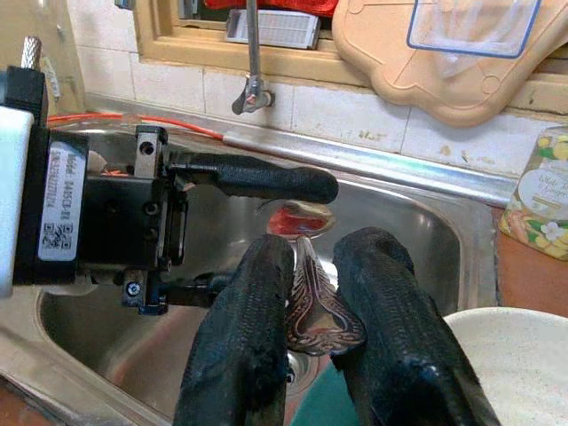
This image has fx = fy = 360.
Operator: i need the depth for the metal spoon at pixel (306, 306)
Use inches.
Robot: About 3.5 inches.
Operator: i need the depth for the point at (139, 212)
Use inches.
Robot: About 5.3 inches.
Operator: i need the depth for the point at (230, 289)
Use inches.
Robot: About 2.9 inches.
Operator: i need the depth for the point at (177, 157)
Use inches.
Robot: About 6.1 inches.
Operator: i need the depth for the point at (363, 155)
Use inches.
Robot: About 21.3 inches.
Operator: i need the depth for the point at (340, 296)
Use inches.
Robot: About 3.4 inches.
